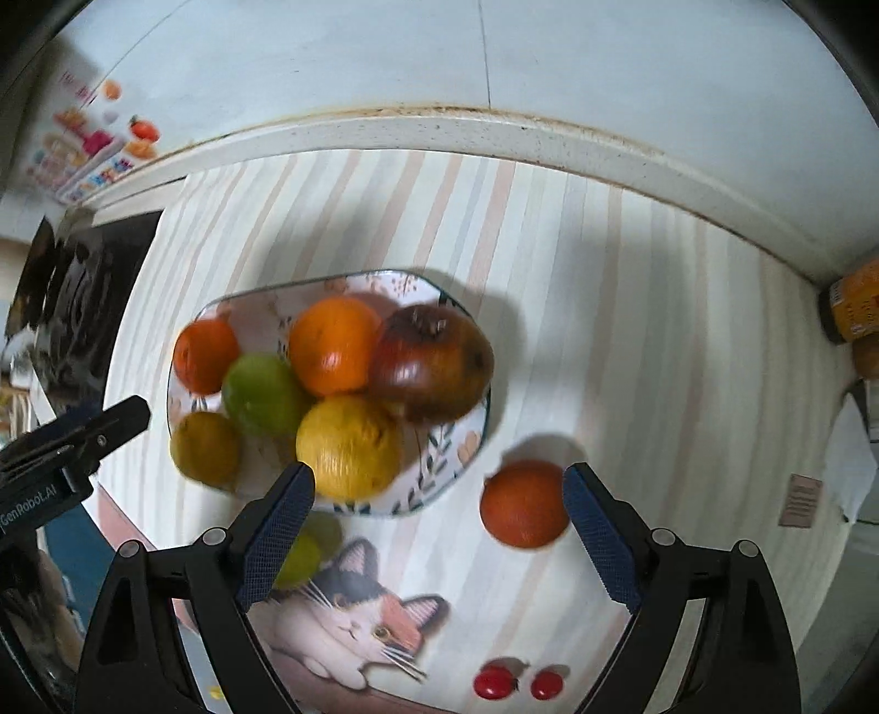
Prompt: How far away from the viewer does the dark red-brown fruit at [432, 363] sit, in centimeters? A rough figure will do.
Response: 15 cm

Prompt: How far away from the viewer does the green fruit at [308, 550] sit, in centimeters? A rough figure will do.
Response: 19 cm

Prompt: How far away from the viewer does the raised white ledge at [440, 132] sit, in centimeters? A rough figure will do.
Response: 23 cm

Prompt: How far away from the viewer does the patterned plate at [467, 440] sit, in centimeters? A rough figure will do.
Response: 19 cm

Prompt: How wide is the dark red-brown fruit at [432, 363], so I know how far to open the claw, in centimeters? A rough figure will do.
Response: 6 cm

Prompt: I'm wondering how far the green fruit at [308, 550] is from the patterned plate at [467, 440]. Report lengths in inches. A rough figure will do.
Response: 5 in

